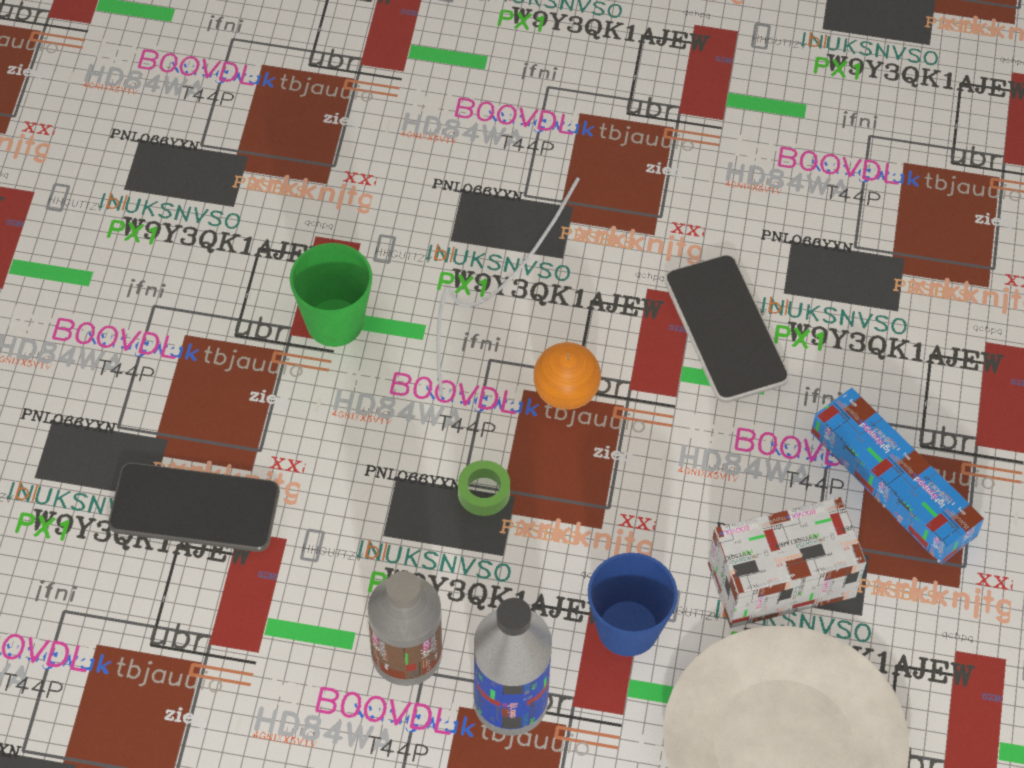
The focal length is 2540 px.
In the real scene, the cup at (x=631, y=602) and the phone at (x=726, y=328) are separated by 0.31 metres, point to point.
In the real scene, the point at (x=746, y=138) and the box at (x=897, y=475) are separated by 0.44 metres, point to point.
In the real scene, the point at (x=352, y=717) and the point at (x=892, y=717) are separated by 0.49 metres, point to point.
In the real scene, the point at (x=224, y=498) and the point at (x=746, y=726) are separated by 0.54 metres, point to point.
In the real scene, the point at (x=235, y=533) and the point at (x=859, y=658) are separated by 0.59 metres, point to point.
